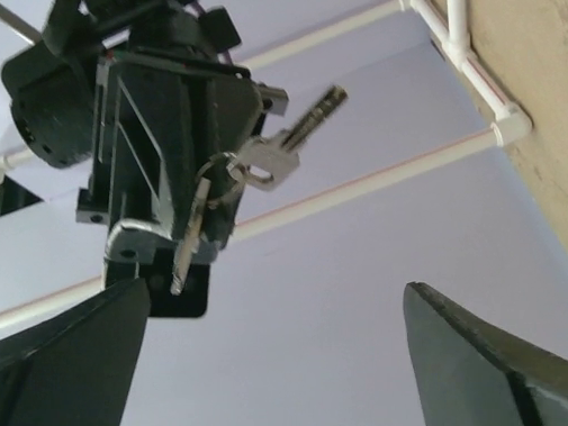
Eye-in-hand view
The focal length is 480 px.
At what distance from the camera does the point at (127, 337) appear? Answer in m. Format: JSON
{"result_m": 0.126}
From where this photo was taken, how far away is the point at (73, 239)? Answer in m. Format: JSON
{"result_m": 1.024}
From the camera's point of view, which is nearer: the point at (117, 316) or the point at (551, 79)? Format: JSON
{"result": "point at (117, 316)"}
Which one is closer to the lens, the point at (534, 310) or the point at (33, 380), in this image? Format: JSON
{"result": "point at (33, 380)"}
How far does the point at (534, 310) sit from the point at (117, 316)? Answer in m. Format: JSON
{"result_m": 0.711}
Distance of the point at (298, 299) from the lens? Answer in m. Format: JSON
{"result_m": 0.811}
